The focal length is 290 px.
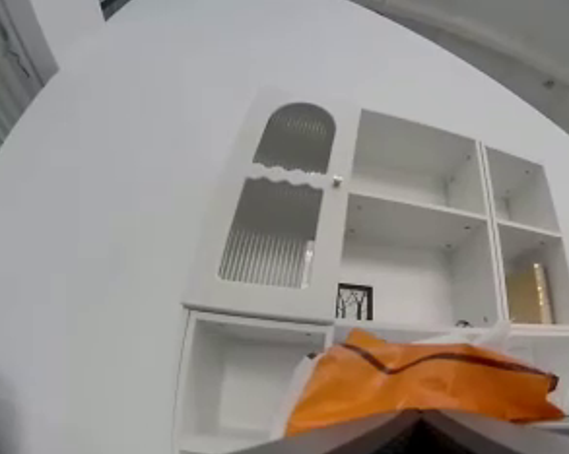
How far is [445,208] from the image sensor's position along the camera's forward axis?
0.660 meters

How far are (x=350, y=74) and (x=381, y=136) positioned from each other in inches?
22.71

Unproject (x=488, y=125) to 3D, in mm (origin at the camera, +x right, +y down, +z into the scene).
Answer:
(944, -546, 1173)

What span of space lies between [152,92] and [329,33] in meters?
0.917

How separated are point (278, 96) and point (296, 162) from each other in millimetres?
247

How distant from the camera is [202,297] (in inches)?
22.58

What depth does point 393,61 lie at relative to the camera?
1382 millimetres

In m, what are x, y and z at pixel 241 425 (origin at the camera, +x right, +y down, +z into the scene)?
(-0.137, 0.478, 0.659)

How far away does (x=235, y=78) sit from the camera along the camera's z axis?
1262mm

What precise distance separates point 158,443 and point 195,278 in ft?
1.497

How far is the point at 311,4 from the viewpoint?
1670 mm

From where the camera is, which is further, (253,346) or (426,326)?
(253,346)

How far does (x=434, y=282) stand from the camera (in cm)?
80.1

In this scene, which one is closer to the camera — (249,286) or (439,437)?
(439,437)

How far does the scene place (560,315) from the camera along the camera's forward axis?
0.545 meters

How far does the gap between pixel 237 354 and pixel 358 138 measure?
727mm

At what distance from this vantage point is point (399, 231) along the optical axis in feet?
2.593

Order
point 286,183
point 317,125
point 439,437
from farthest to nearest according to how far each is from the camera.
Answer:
point 317,125
point 286,183
point 439,437

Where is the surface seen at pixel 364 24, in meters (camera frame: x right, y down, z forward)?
(0.379, -1.230, 1.578)

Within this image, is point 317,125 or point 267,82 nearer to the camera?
point 317,125

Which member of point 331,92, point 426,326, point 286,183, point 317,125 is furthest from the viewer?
point 331,92

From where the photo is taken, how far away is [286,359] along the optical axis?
730mm

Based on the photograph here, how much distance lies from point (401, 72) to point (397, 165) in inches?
27.08
